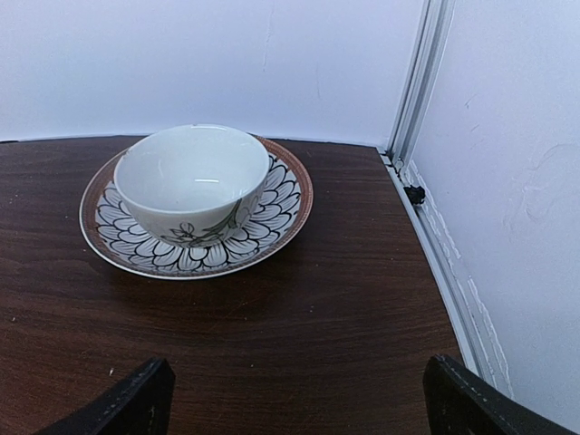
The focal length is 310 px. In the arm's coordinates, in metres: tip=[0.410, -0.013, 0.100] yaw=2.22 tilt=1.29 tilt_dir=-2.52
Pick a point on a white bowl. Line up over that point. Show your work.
White bowl: pixel (192, 177)
Spot straight below the gripper: (285, 429)
Gap right in the picture ≈ -0.087 m
Gap up in the picture ≈ 0.181 m
Picture right, in the arm's axes = (cos(yaw), sin(yaw)) = (cos(2.22), sin(2.22)) = (-0.605, 0.797)
Picture up, in the arm's axes = (-sin(yaw), cos(yaw)) = (-0.797, -0.605)
Move = gap right * picture right + gap up * picture up = -0.087 * (-0.605, 0.797) + 0.181 * (-0.797, -0.605) = (-0.092, -0.179) m
New position = tip + move = (0.410, -0.013) + (-0.092, -0.179) = (0.318, -0.192) m
Length of the move = sqrt((-0.092)^2 + (-0.179)^2) = 0.201 m
Already lined up (within 0.02 m)? 0.201 >= 0.02, so no
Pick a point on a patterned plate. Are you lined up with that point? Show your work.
Patterned plate: pixel (272, 217)
Spot straight below the gripper: (285, 429)
Gap right in the picture ≈ -0.015 m
Gap up in the picture ≈ 0.165 m
Picture right, in the arm's axes = (cos(yaw), sin(yaw)) = (cos(2.22), sin(2.22)) = (-0.605, 0.797)
Picture up, in the arm's axes = (-sin(yaw), cos(yaw)) = (-0.797, -0.605)
Move = gap right * picture right + gap up * picture up = -0.015 * (-0.605, 0.797) + 0.165 * (-0.797, -0.605) = (-0.122, -0.112) m
New position = tip + move = (0.410, -0.013) + (-0.122, -0.112) = (0.288, -0.125) m
Length of the move = sqrt((-0.122)^2 + (-0.112)^2) = 0.166 m
Lined up (within 0.02 m)? 0.166 >= 0.02, so no
